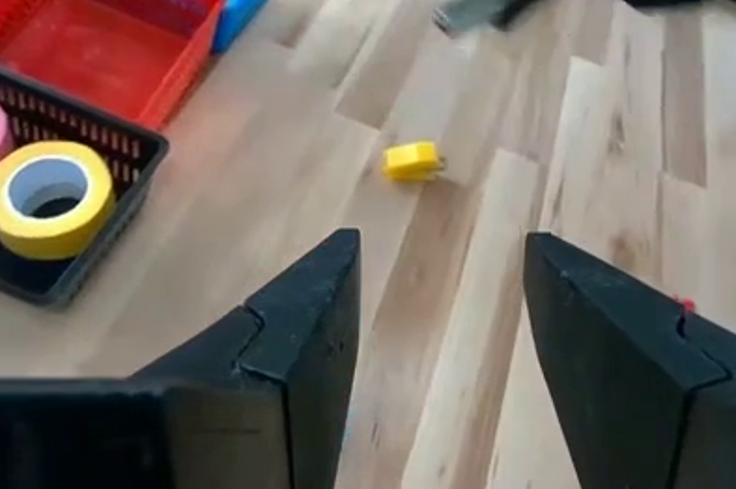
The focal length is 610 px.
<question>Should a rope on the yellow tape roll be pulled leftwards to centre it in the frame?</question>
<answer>no</answer>
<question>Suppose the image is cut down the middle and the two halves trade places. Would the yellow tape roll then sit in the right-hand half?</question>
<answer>yes</answer>
